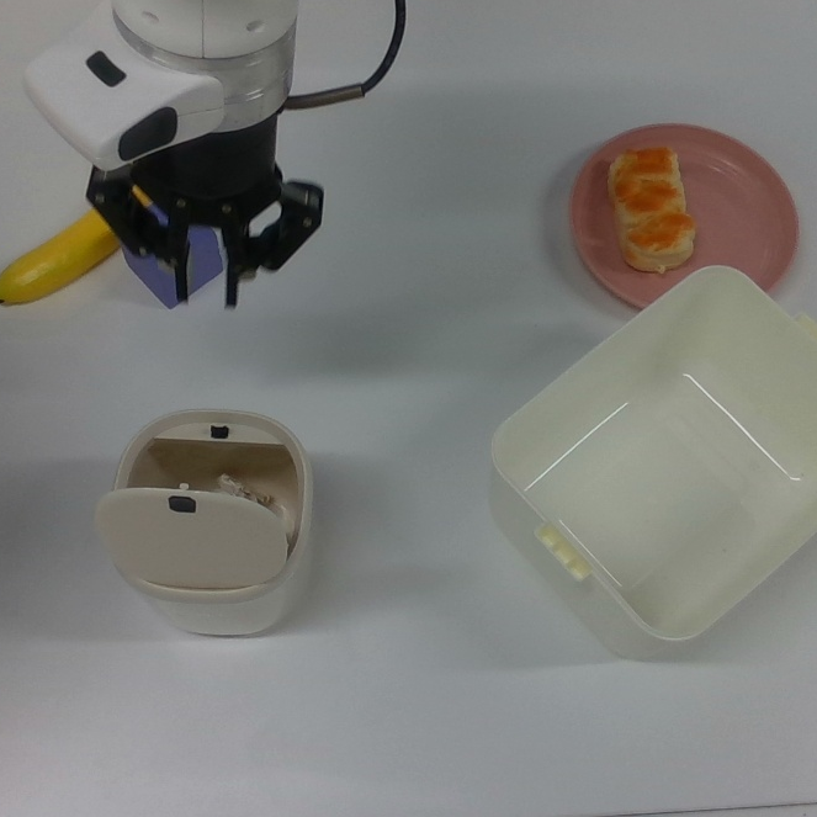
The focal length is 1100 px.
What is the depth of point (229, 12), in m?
0.49
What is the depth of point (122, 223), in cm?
64.8
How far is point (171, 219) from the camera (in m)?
0.64
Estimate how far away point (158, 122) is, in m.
0.51
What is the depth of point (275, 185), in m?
0.62
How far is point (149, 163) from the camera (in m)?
0.58
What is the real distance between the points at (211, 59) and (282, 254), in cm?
17.8
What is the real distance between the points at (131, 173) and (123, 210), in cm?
2.6
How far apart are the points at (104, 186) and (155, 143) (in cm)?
11.8
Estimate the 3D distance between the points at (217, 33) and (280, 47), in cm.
3.7
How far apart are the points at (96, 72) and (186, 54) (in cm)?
4.5
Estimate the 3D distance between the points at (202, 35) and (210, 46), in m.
0.006
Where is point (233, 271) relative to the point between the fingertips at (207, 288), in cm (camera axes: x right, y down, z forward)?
2.2, -0.8, -3.3
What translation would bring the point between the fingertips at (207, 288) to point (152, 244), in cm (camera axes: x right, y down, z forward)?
-2.6, -2.4, -4.6
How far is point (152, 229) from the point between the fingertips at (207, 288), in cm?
6.3
